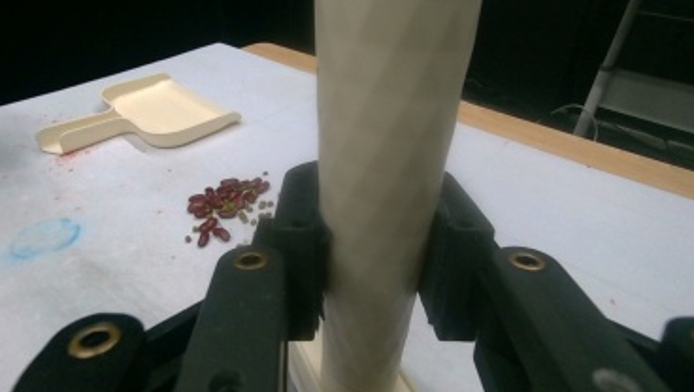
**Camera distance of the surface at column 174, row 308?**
26.6 cm

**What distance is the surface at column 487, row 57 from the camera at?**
186.0 cm

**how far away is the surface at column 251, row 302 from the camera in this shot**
6.2 cm

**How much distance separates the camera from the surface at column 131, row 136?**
43.9 cm

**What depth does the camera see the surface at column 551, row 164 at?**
41.4 cm

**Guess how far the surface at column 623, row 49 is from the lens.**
139.9 cm

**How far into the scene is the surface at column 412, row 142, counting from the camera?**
6.8 cm

